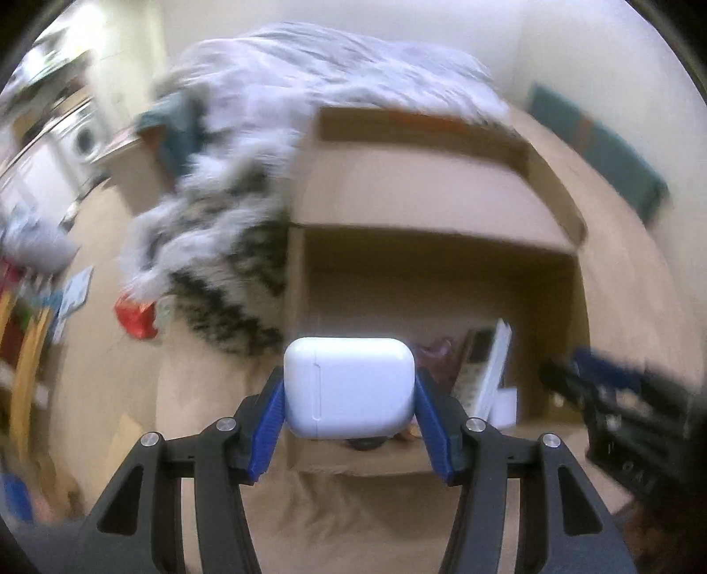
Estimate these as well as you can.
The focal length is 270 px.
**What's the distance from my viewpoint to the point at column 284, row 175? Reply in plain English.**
The point at column 284, row 175 has a depth from the camera of 23.8 centimeters.

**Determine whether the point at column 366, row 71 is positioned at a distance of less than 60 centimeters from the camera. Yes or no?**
No.

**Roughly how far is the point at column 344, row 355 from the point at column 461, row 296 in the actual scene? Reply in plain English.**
The distance from the point at column 344, row 355 to the point at column 461, row 296 is 23.8 centimeters.

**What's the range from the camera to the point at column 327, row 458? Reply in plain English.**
Relative to the camera, the point at column 327, row 458 sits at a depth of 18.5 centimeters.

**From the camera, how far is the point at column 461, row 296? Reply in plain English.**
The point at column 461, row 296 appears at a camera distance of 30.0 centimeters.

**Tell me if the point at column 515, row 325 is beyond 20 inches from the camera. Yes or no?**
No.

